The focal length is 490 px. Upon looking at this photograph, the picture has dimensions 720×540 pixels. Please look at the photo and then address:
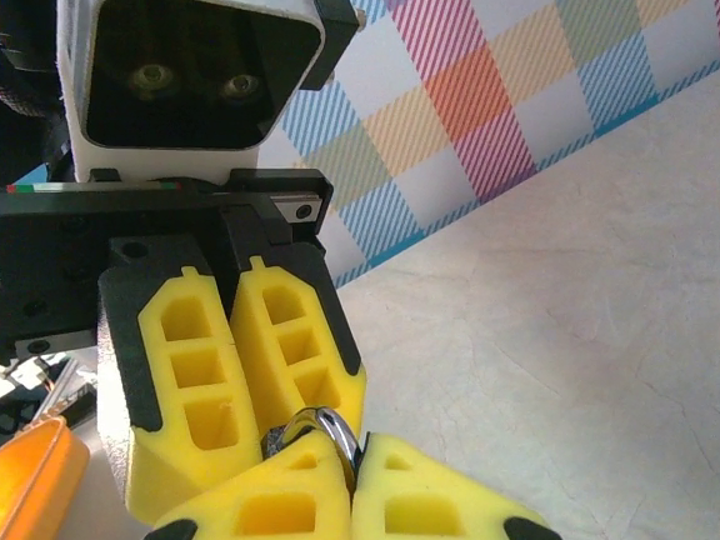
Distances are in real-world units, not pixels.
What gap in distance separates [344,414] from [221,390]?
3.0 centimetres

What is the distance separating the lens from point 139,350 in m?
0.101

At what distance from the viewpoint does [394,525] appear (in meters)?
0.070

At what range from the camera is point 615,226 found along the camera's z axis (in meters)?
0.474

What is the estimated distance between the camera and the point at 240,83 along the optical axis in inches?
3.95

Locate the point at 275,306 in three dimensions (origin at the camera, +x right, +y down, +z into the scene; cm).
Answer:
(-2.2, 1.0, 12.8)

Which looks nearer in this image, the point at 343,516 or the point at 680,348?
the point at 343,516

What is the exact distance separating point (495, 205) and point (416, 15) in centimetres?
24.0

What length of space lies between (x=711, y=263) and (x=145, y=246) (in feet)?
1.377

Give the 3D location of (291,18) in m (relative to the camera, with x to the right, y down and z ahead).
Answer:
(-0.012, -0.045, 0.088)

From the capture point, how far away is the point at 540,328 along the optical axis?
0.423m

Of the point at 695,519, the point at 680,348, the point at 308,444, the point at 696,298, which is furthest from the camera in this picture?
the point at 696,298

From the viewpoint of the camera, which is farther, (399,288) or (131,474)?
(399,288)

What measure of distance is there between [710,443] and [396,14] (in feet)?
1.661

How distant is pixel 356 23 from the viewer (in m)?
0.111

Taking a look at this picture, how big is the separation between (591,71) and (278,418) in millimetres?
664

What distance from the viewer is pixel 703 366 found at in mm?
326

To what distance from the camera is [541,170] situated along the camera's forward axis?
680 mm

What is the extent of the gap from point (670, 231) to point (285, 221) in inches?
16.32

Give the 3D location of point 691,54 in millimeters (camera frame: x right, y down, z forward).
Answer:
(419, -272, 639)

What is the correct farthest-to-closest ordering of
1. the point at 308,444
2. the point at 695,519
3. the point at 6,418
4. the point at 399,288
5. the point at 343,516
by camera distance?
the point at 6,418, the point at 399,288, the point at 695,519, the point at 308,444, the point at 343,516

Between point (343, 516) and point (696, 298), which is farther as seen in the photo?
point (696, 298)

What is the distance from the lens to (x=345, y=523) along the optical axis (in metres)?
0.062
